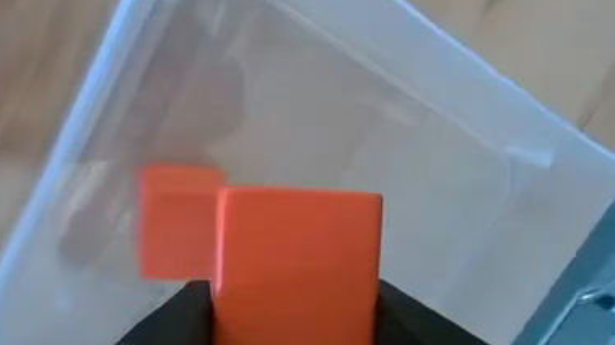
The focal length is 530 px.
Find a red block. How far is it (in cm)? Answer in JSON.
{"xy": [296, 272], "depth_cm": 9.4}
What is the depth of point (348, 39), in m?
0.193
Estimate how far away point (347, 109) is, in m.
0.203
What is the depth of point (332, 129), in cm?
20.4
